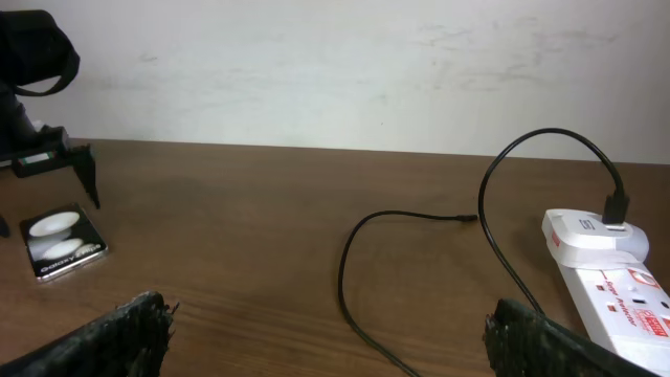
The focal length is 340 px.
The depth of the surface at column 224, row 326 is 306 mm.
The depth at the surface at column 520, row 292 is 321 mm.
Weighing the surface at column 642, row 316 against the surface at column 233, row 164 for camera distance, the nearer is the surface at column 642, row 316.
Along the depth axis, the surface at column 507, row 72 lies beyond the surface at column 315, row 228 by 90 mm.
